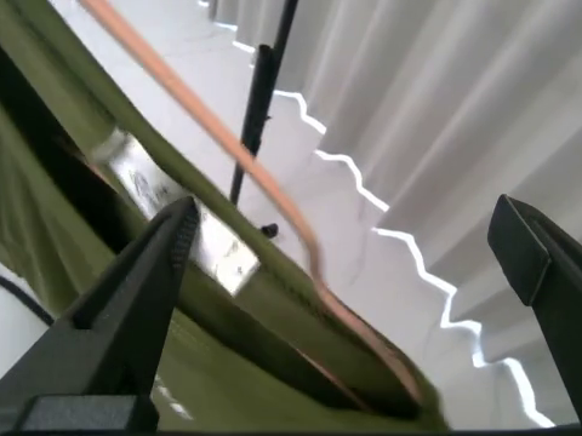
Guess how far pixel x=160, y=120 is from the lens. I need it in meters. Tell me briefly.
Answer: The z-distance from the camera to pixel x=160, y=120 is 1.516m.
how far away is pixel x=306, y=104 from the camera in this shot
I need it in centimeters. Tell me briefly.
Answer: Pixel x=306, y=104 is at a depth of 170.4cm.
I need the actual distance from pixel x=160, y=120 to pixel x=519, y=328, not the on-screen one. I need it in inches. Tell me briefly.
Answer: Pixel x=519, y=328 lies at a distance from pixel x=160, y=120 of about 56.1in.
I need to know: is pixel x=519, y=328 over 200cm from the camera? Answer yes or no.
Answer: No
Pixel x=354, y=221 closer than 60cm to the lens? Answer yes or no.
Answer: No
